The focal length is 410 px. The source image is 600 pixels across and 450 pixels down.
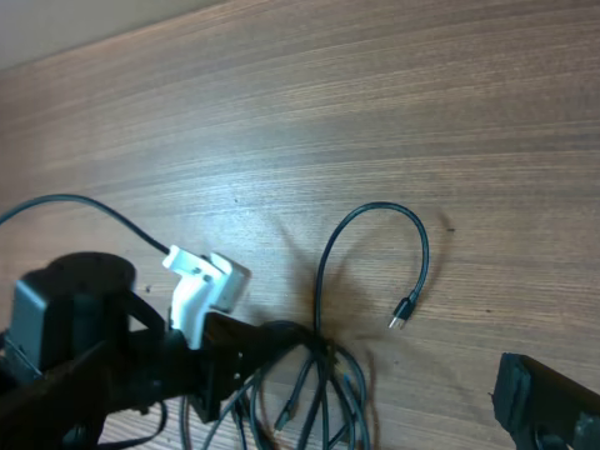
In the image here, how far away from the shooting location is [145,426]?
49.4 centimetres

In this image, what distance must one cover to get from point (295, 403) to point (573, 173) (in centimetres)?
33.2

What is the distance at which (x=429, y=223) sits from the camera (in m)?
0.376

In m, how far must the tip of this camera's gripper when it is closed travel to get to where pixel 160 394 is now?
0.261

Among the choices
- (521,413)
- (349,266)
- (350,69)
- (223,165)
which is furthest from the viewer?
(223,165)

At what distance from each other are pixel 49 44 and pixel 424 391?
28.96 inches

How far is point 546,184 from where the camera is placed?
1.105ft

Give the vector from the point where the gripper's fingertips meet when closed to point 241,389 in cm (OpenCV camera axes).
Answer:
(-6.4, 14.0, 33.8)

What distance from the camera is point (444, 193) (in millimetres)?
373

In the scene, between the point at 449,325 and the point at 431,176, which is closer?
the point at 449,325

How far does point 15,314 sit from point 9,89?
0.654 meters

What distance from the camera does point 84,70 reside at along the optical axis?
0.639 metres

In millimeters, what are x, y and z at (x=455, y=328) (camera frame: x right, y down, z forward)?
(138, 91, 354)

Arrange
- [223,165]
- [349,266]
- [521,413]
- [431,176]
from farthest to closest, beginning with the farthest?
1. [223,165]
2. [349,266]
3. [431,176]
4. [521,413]

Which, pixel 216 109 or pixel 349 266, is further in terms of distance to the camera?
pixel 216 109

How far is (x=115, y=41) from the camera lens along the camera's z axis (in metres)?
0.614

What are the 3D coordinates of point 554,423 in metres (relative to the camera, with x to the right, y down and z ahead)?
(0.048, 0.037, 0.075)

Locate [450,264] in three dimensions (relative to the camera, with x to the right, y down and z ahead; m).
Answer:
(0.136, 0.036, 0.363)

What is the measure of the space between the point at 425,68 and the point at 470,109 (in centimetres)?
6.4

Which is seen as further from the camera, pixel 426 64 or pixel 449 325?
pixel 426 64

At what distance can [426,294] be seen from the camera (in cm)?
36.9

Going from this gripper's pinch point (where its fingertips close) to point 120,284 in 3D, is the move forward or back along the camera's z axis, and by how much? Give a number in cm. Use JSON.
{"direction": "forward", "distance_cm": 18.1}

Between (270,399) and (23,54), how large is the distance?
0.692 metres

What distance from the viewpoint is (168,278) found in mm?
507

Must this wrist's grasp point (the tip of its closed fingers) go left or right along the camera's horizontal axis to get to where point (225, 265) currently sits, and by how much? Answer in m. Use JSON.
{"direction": "left", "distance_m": 0.063}

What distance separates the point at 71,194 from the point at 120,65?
0.205 m

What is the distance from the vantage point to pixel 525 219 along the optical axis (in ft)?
1.118
